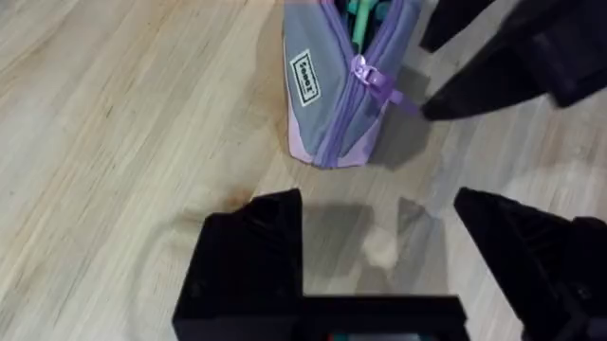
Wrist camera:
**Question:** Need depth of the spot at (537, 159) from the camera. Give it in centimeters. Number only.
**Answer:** 33

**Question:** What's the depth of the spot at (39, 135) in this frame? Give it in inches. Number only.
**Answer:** 12

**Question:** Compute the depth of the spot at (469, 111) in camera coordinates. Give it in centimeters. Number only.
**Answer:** 16

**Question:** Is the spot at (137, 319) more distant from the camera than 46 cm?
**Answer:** No

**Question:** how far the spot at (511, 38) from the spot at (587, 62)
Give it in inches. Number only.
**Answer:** 1

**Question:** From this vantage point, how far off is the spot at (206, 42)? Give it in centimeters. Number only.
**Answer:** 32

